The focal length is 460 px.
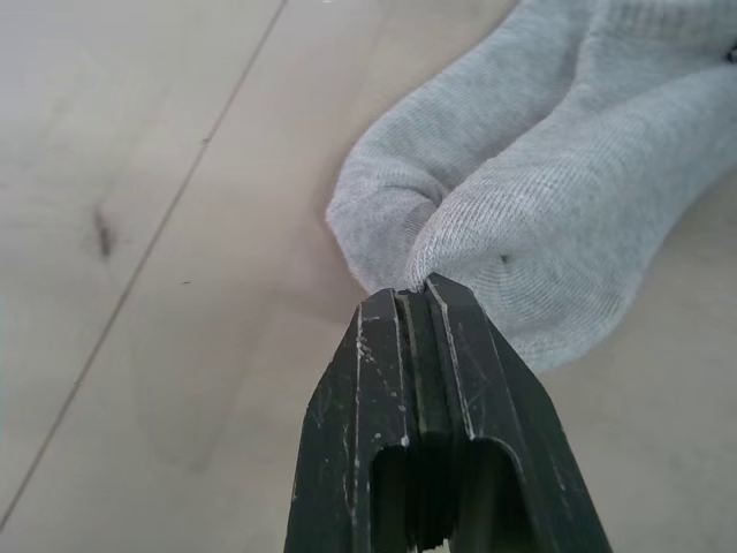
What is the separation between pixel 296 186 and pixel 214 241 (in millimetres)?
35

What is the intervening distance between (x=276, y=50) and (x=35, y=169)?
98mm

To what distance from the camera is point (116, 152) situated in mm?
160

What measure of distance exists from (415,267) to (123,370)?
0.320 ft

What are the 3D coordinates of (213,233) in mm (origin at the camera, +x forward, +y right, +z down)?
(155, -52, -13)

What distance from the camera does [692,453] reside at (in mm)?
144

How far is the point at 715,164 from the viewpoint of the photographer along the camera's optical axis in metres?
0.14

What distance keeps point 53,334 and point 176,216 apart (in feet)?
0.17

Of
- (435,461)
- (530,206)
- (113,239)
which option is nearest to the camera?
(435,461)

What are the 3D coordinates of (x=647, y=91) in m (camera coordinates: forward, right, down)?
(0.145, 0.092, -0.059)

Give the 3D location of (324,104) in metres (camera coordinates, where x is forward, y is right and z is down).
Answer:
(0.175, -0.016, -0.065)

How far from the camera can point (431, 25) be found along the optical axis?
19.2cm

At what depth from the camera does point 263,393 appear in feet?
0.46

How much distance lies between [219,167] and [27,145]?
0.07 m

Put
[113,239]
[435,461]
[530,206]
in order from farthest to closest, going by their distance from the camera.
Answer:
1. [113,239]
2. [530,206]
3. [435,461]

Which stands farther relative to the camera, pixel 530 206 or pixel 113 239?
pixel 113 239

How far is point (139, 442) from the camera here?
13.2 cm

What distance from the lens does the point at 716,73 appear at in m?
0.14

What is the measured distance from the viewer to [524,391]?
0.06 metres

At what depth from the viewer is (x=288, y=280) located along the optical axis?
0.498 feet

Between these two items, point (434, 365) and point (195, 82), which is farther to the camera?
point (195, 82)

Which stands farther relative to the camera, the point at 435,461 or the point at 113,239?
the point at 113,239

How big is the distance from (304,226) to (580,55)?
0.380 feet
